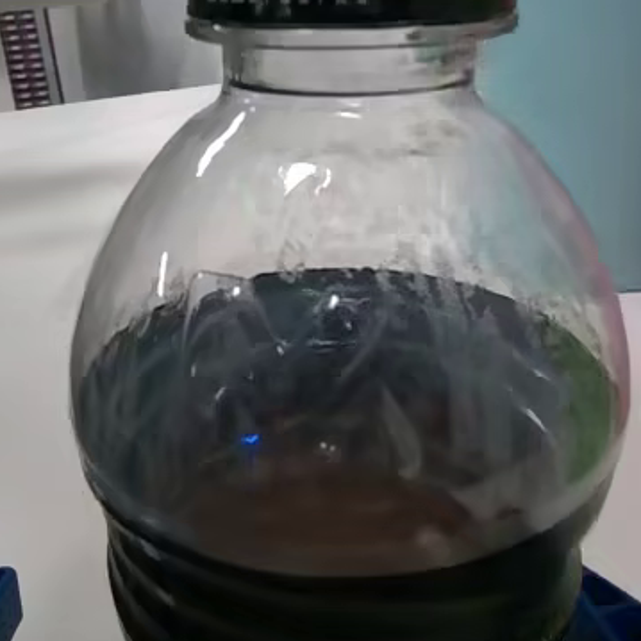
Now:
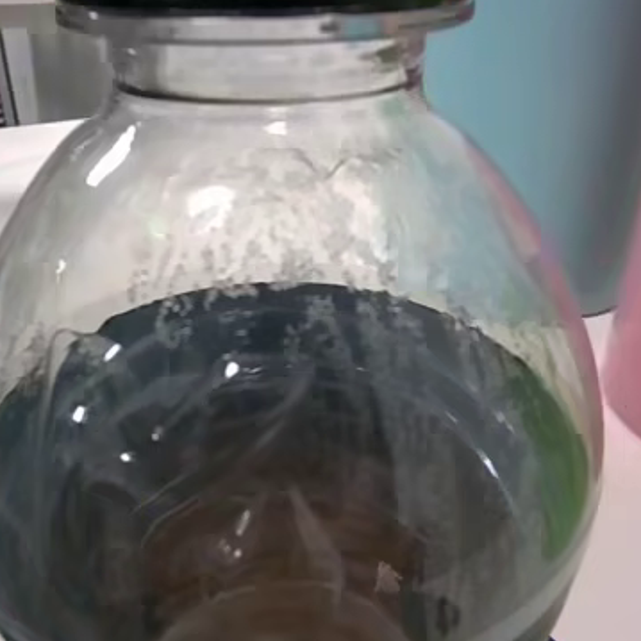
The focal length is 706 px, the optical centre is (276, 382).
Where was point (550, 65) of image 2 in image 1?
out of view
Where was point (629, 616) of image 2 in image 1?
out of view
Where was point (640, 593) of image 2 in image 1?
out of view
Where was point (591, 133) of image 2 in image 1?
out of view
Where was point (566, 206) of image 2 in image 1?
out of view
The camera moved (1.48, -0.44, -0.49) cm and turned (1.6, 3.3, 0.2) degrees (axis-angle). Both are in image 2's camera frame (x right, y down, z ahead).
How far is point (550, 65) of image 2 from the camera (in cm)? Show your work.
In image 1: out of view, so can't triangulate
Depth ≈ 31.9 cm
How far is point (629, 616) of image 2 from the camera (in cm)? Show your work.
In image 1: out of view, so can't triangulate
Depth ≈ 21.6 cm
